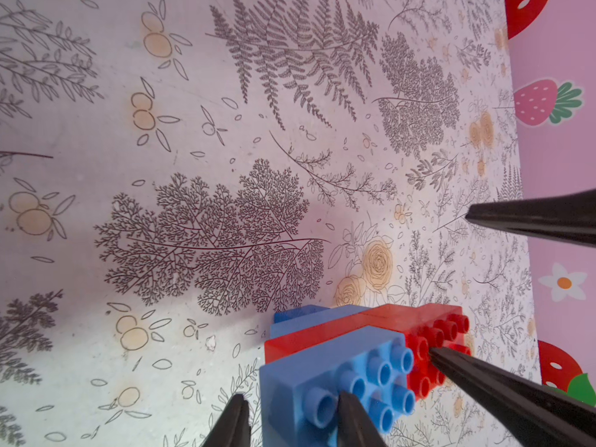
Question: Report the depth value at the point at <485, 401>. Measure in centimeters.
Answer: Its depth is about 11.6 cm.

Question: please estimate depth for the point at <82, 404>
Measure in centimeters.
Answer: Estimated at 11.9 cm.

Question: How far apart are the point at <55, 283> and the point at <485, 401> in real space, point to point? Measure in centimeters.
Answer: Around 18.2 cm, point to point.

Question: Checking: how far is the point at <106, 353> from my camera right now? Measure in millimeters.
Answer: The depth is 126 mm.

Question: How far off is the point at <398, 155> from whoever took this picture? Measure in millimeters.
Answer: It's about 269 mm away.

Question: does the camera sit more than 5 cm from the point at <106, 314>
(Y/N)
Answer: Y

